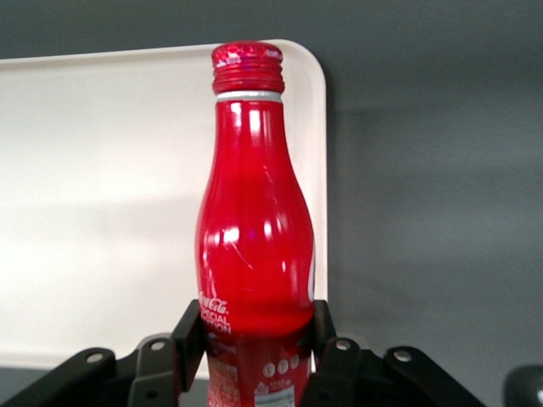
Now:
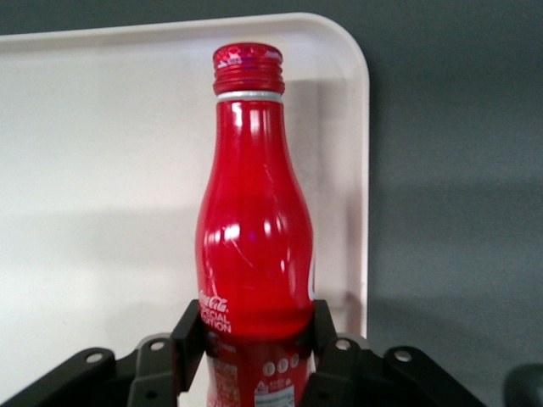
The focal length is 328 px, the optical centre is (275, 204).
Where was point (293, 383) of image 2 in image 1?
moved
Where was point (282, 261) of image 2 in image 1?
moved
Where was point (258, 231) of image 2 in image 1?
moved
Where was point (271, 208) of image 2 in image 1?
moved
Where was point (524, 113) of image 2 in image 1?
[430, 107]
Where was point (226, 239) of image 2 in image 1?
moved
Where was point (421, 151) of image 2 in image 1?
[362, 133]
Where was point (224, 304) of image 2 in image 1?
moved
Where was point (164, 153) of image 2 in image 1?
[185, 136]
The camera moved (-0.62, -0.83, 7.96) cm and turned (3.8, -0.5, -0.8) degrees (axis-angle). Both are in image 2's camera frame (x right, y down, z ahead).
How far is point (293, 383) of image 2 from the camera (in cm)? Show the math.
Same point in image 1: it moved, so can't triangulate
Depth ≈ 11.8 cm
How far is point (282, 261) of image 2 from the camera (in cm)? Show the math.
Same point in image 1: it moved, so can't triangulate
Depth ≈ 10.7 cm
